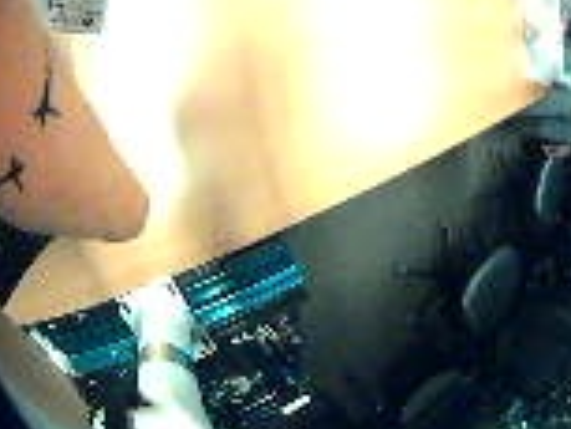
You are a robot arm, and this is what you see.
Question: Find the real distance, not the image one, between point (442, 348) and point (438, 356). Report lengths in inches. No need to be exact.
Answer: Close to 3 in.

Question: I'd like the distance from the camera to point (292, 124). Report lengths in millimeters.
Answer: Somewhere near 521 mm.

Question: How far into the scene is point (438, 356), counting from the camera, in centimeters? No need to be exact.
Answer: Maybe 201 cm.

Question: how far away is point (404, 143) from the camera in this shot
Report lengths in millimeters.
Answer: About 597 mm from the camera.

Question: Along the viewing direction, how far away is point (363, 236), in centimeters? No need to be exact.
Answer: 153 cm.

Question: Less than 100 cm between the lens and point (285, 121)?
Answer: Yes

